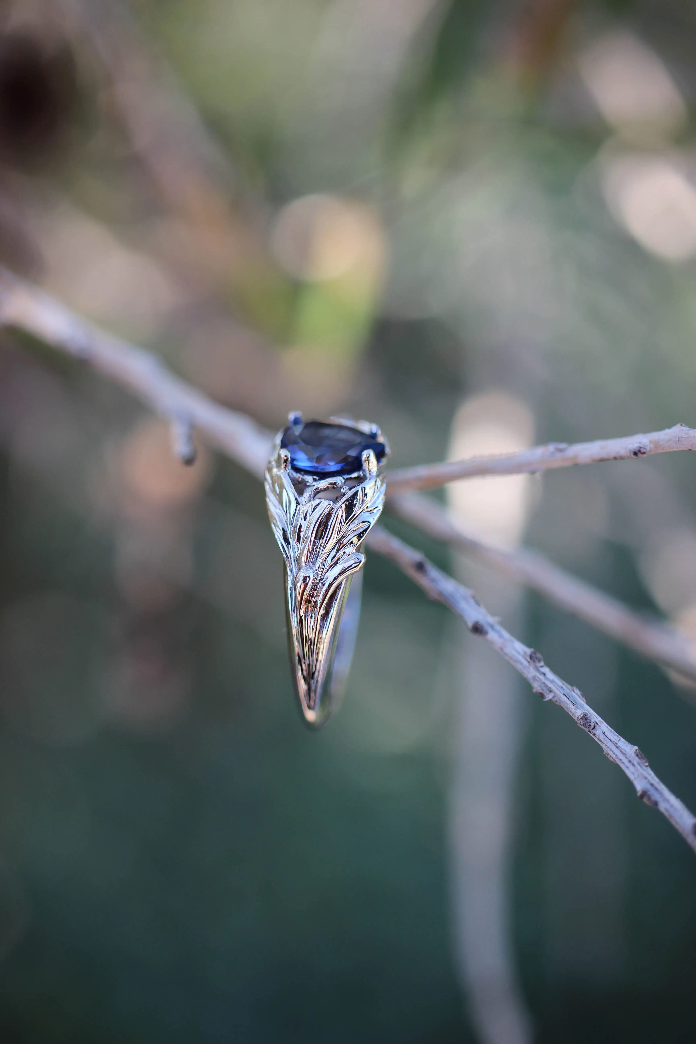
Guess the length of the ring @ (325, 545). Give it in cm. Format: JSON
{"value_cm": 2.3}
